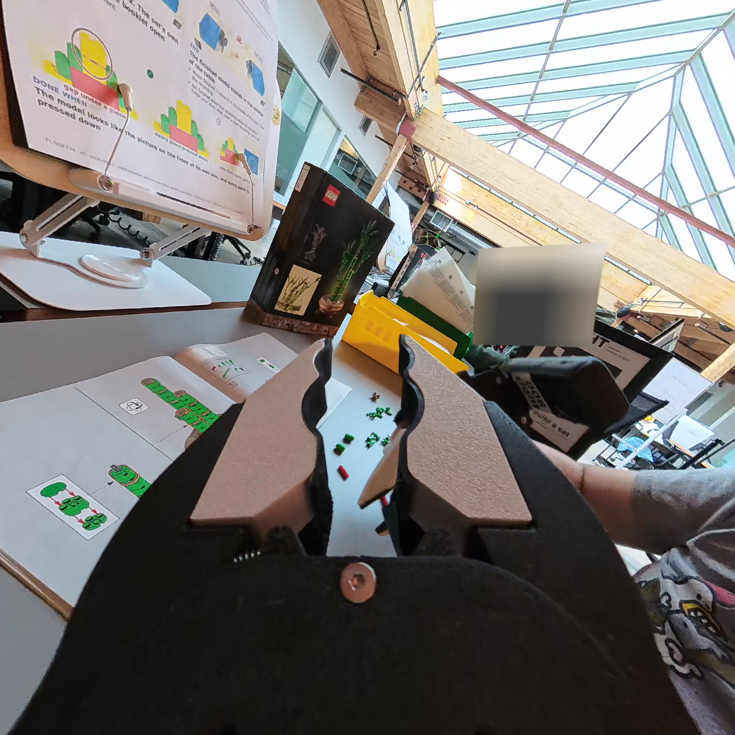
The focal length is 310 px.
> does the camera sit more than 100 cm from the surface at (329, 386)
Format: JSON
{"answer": false}
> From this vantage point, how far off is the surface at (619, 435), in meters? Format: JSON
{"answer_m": 3.723}
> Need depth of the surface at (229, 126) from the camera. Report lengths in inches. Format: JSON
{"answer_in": 15.3}
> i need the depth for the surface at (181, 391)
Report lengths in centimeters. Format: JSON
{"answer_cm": 30.2}
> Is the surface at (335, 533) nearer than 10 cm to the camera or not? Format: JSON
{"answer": false}
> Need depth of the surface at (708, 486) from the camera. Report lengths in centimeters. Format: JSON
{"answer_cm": 35.0}
